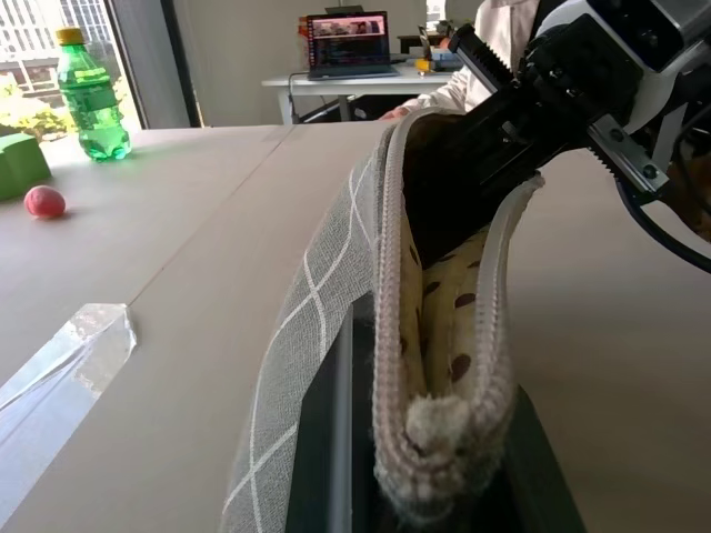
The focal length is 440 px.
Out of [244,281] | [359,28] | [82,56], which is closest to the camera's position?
[244,281]

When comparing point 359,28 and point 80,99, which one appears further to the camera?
point 359,28

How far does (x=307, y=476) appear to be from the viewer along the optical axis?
6.0 cm

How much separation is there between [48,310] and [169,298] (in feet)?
0.264

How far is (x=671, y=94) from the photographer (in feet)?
0.607

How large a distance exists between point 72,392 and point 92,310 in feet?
0.251

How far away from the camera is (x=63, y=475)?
180 millimetres

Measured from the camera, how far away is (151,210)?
1.419 feet

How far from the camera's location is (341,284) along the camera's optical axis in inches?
4.29

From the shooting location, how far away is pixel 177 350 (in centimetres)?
24.1

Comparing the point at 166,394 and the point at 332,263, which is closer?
the point at 332,263

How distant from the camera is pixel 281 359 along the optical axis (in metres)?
0.107

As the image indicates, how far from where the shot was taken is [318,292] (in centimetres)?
11.4

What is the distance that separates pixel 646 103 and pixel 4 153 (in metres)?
0.626

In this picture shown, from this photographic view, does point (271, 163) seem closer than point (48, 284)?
No

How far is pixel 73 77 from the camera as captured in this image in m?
0.541

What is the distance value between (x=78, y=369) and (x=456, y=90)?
3.253 ft

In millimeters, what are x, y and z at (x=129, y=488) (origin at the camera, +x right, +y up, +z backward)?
(-91, -88, -172)

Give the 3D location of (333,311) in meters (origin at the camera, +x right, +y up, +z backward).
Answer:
(-0.006, -0.010, -0.106)

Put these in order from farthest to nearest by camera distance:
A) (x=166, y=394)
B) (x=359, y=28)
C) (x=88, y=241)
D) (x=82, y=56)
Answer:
(x=359, y=28) → (x=82, y=56) → (x=88, y=241) → (x=166, y=394)

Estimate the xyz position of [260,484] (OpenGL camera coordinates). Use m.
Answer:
(-0.021, -0.047, -0.095)

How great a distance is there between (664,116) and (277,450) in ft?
0.709

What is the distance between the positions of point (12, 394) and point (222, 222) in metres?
0.207
